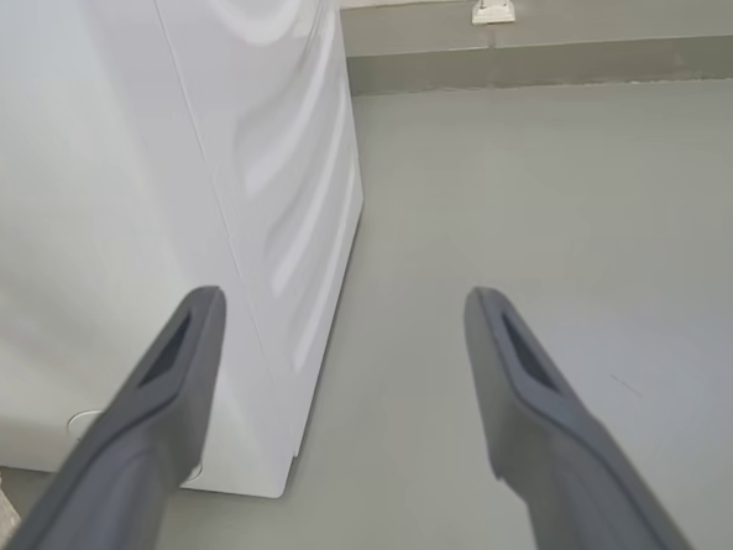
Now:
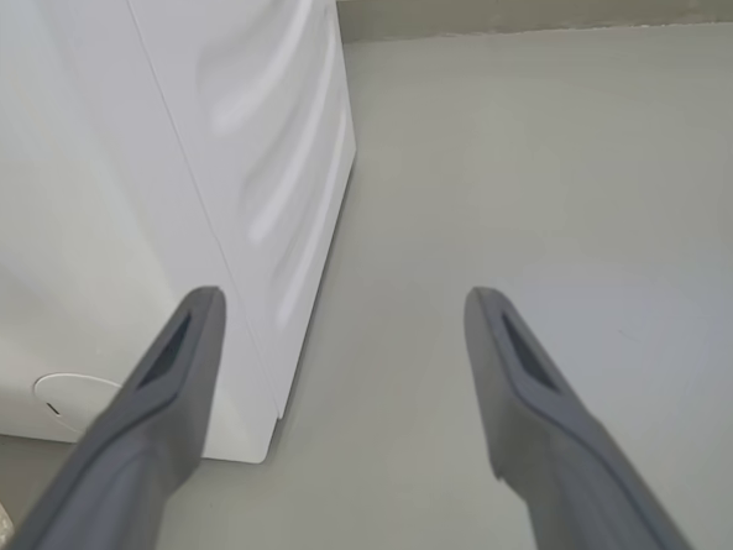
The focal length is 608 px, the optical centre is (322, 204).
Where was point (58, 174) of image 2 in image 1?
[114, 231]
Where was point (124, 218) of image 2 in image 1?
[169, 269]
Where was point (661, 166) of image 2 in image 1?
[652, 216]
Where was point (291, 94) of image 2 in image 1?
[308, 152]
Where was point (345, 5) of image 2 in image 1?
[353, 61]
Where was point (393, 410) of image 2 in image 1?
[402, 449]
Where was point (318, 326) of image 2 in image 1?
[330, 368]
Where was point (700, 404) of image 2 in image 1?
[690, 443]
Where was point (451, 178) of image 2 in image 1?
[454, 227]
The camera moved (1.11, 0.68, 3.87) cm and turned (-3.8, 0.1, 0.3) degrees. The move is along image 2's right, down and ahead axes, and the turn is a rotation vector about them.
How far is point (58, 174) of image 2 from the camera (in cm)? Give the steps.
Same point in image 1: (114, 231)
Lens distortion: small
With the camera's turn undone = (114, 231) rotated by (3.8, -0.1, -0.3) degrees = (113, 192)
Parallax in x = 113 − 58 = 55 px
Pixels from centre = 113 − 322 = -209 px
Depth = (focal length × move right − pixels from centre × move ahead) ÷ parallax = (608 × 1.11 − (-209) × 3.87) ÷ 55 = (674.88 − (-808.83)) ÷ 55 = 1483.71 ÷ 55 = 27.0 cm
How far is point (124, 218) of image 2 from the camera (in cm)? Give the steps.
Same point in image 1: (169, 269)
Lens distortion: small
With the camera's turn undone = (169, 269) rotated by (3.8, -0.1, -0.3) degrees = (169, 229)
Parallax in x = 169 − 124 = 45 px
Pixels from centre = 169 − 322 = -153 px
Depth = (focal length × move right − pixels from centre × move ahead) ÷ parallax = (608 × 1.11 − (-153) × 3.87) ÷ 45 = (674.88 − (-592.11)) ÷ 45 = 1266.99 ÷ 45 = 28.2 cm
